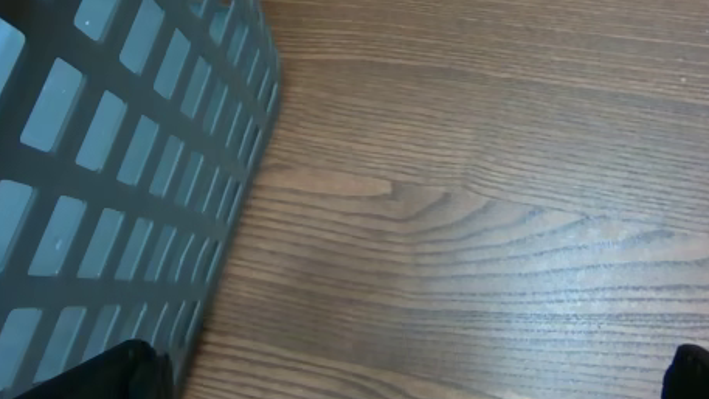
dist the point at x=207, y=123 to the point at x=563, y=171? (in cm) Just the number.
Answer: 22.7
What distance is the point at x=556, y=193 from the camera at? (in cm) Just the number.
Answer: 32.8
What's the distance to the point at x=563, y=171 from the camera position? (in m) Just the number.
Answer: 0.330
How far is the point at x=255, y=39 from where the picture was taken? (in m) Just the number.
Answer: 0.299
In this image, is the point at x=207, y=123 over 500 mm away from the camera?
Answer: no
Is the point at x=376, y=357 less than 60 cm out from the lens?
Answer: yes
